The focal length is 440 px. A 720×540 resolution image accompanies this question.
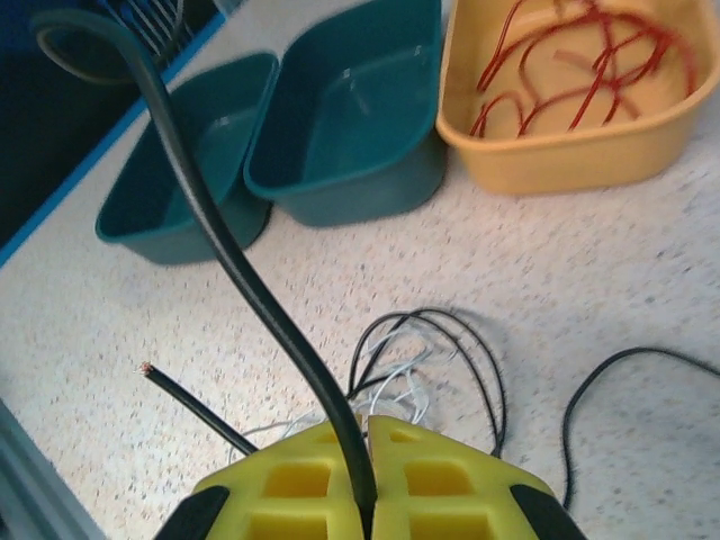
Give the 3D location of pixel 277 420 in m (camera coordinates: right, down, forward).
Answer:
(-0.058, 0.100, 0.300)

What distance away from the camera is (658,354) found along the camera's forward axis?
0.759 feet

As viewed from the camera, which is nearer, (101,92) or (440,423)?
(440,423)

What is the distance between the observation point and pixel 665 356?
0.230 m

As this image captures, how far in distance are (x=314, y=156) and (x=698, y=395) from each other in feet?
1.160

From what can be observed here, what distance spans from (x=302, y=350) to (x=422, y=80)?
424mm

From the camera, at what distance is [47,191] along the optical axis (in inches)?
26.37

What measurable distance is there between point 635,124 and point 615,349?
0.123 metres

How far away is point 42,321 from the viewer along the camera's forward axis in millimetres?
479

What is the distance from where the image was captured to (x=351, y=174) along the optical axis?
299mm

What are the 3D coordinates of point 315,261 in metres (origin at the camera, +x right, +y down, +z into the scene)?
(-0.038, -0.011, 0.365)

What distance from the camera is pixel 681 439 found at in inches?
8.23

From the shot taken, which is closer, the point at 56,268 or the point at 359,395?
the point at 359,395

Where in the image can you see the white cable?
[388,394]

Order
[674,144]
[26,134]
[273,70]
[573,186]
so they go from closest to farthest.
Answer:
1. [674,144]
2. [573,186]
3. [273,70]
4. [26,134]

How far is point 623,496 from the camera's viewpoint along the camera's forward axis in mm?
206

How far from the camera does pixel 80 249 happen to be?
0.530 metres

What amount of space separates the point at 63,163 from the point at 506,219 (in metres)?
0.688
